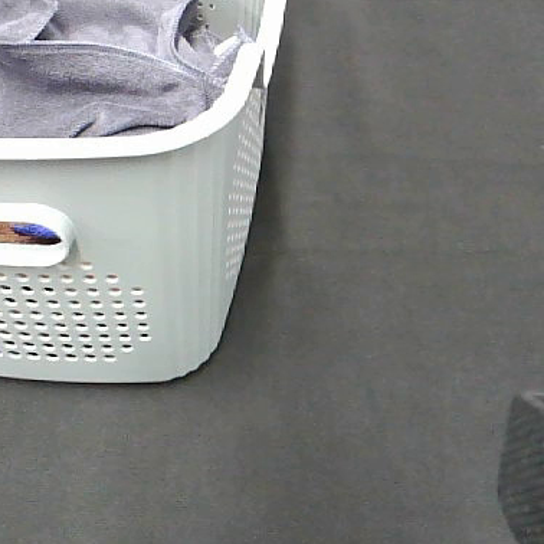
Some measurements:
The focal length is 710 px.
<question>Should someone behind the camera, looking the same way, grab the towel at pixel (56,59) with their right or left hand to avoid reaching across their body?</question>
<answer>left</answer>
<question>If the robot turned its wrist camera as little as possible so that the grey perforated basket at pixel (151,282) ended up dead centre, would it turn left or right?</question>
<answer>left</answer>
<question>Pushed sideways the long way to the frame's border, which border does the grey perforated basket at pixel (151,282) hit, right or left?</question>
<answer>right</answer>
